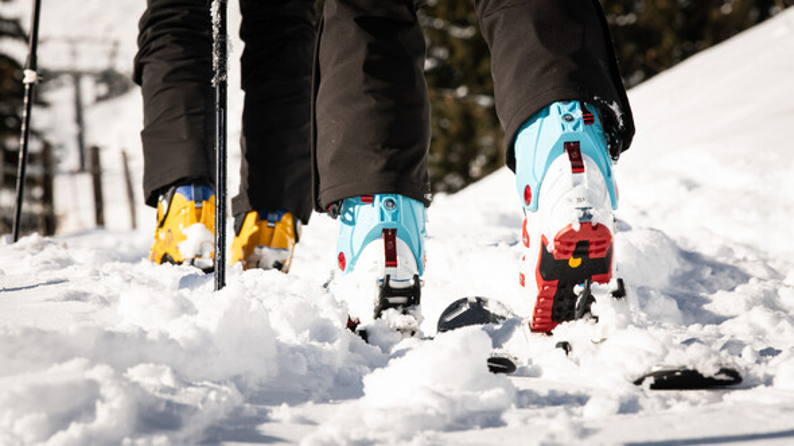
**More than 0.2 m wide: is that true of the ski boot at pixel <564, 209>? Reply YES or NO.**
NO.

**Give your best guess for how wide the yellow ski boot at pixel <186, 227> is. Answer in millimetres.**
108 mm

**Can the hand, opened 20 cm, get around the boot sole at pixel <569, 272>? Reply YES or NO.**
YES.

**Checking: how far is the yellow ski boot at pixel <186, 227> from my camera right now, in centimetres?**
About 160.4 cm.

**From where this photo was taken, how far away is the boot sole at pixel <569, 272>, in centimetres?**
Somewhere near 114.4 cm.

